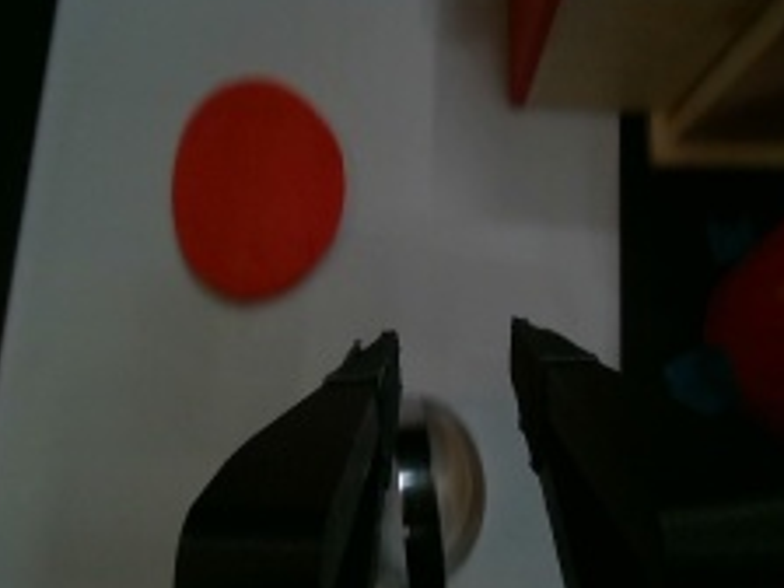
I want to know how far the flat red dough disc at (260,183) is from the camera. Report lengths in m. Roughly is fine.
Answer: Approx. 0.26 m.
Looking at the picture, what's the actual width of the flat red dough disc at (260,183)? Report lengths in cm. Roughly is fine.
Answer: Approx. 8 cm.
